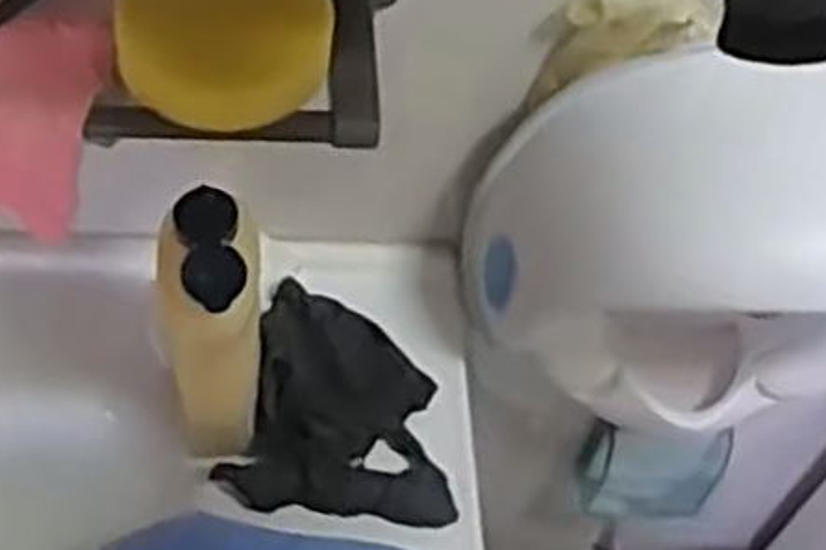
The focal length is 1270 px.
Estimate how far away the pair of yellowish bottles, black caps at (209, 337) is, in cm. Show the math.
Edges: (209, 186), (209, 456)
Physical size ~ 14.7 cm
Size in pixels = 456 - 186 = 270 px
Depth = focal length * physical size / size in pixels = 1270 * 14.7 / 270 = 69.1 cm
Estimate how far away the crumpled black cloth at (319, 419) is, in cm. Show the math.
Edges: (285, 278), (283, 508)
Physical size ~ 13.6 cm
Size in pixels = sqrt((285 - 283)**2 + (508 - 278)**2) = 230 px
Depth = focal length * physical size / size in pixels = 1270 * 13.6 / 230 = 75.1 cm
